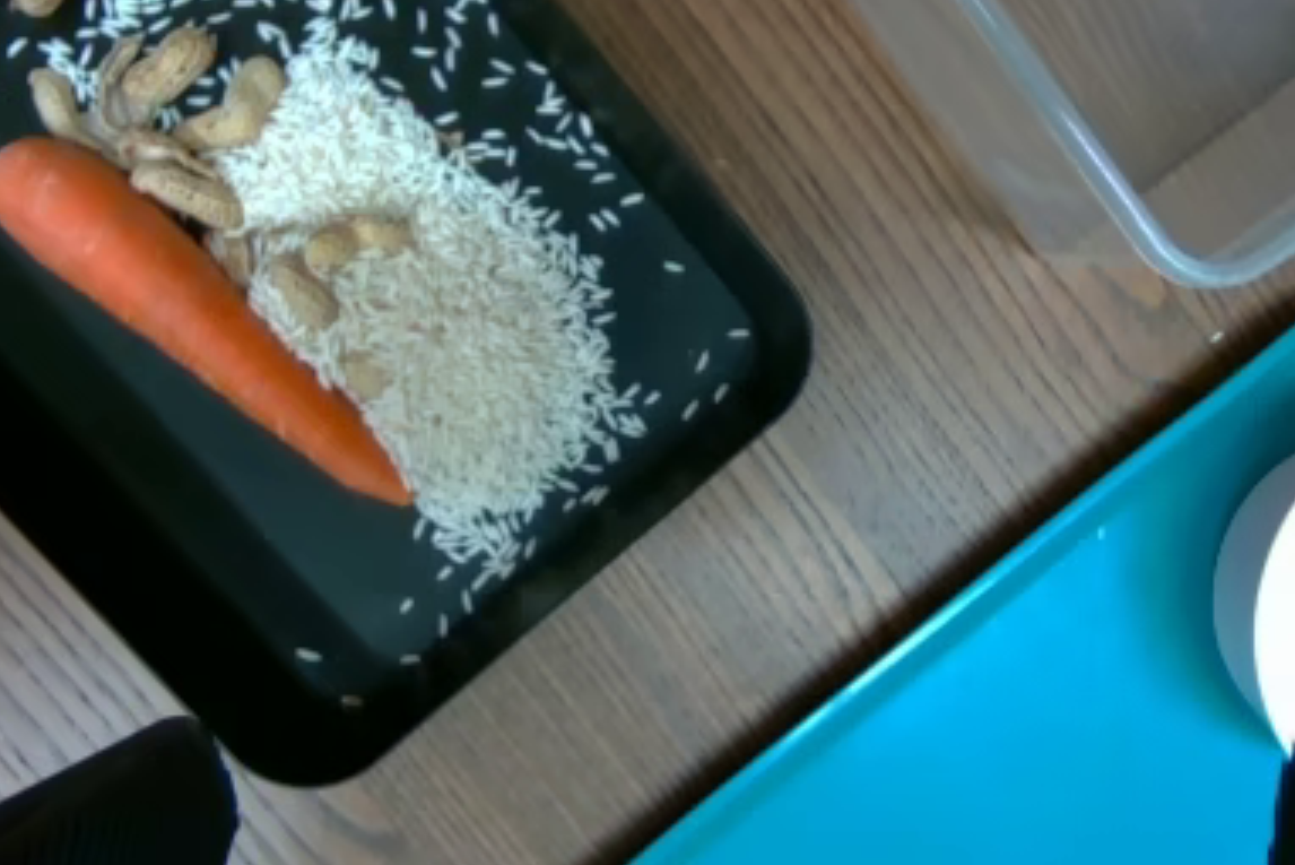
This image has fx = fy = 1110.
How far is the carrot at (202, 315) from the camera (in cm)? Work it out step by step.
Actual size ≈ 12.7 cm
Edges: (1, 155), (398, 472)
Size in the image = √((398 - 1)² + (472 - 155)²) = 508 px
Distance from the camera = focal length × actual size / size in the image = 1110 × 12.7 / 508 = 27.8 cm
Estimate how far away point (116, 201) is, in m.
0.28
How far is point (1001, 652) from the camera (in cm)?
33.4
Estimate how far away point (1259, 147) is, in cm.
31.8
